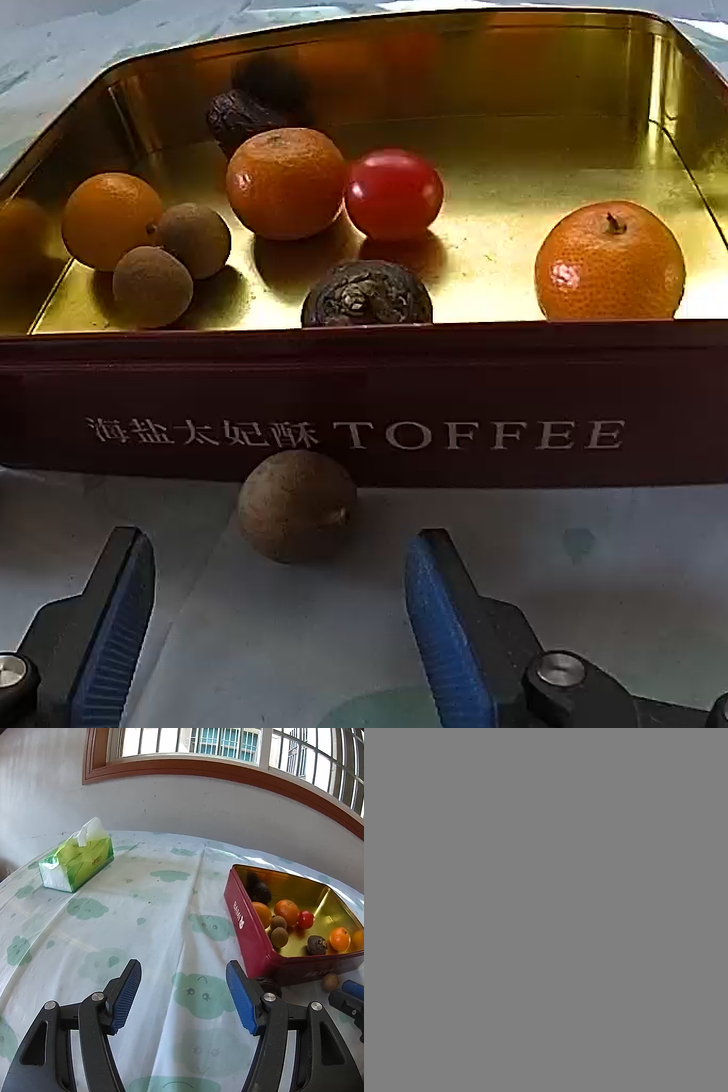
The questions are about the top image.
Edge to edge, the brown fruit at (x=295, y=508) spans 0.024 m.
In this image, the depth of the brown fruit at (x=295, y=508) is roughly 0.130 m.
